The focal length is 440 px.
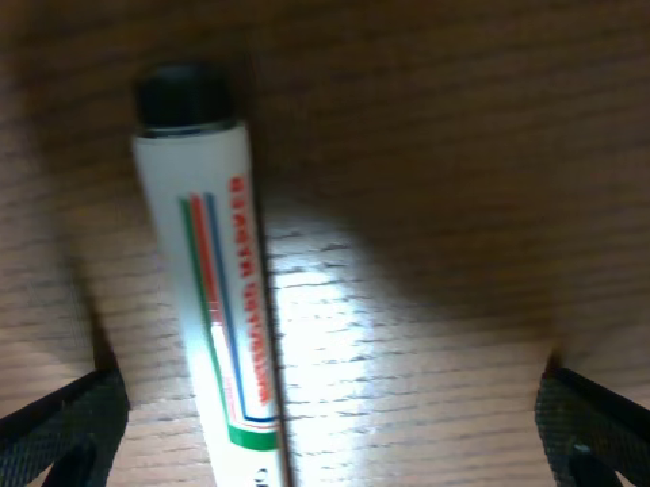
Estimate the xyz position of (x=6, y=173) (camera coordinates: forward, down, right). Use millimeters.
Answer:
(76, -12, -55)

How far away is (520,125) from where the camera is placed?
0.071m

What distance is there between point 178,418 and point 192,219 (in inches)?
2.29

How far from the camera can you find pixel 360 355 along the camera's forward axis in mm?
91

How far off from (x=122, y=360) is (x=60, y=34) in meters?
0.063

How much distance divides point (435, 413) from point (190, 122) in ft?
0.260

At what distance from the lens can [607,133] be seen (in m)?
0.071

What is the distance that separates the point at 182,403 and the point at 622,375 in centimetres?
9.6

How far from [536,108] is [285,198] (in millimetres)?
44

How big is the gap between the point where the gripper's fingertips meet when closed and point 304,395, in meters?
0.005

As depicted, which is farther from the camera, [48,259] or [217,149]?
[48,259]

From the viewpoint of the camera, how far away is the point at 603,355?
90mm

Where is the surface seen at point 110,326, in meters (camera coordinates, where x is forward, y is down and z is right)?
(0.090, 0.017, -0.044)

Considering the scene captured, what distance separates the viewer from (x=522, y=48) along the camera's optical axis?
0.066 meters

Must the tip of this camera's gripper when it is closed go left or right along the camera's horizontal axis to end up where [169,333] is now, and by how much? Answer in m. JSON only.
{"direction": "left", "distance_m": 0.032}

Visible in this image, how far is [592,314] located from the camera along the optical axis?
86 millimetres

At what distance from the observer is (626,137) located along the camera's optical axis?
7.1cm

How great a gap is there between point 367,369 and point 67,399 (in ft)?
0.186

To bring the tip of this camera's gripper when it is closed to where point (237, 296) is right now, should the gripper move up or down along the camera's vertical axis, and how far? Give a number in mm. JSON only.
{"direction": "up", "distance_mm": 26}

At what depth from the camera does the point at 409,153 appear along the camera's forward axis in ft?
0.239

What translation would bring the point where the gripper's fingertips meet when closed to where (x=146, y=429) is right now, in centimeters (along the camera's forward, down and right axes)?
(0.7, 0.9, -4.2)

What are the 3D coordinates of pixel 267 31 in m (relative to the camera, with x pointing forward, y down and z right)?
(0.065, -0.032, -0.009)

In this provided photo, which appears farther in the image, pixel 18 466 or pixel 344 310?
pixel 344 310

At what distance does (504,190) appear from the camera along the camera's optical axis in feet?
0.248

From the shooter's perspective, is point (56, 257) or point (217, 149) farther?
point (56, 257)
